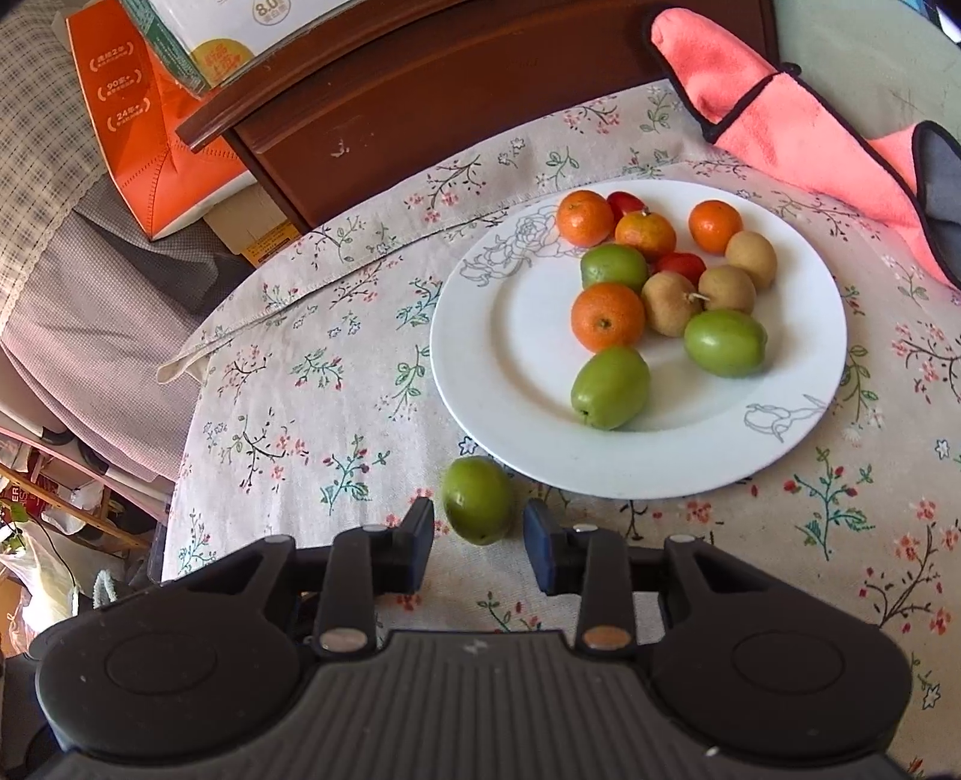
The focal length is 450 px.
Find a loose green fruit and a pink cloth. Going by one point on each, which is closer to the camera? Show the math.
Loose green fruit: at (477, 500), depth ≈ 14.9 cm
Pink cloth: at (781, 114), depth ≈ 20.3 cm
Compare the depths: 14.9 < 20.3
Closer to the camera: loose green fruit
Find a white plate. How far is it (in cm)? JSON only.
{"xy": [504, 360], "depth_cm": 20.8}
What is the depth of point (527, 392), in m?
0.193
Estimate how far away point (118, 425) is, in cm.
45.7
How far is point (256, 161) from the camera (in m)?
0.285
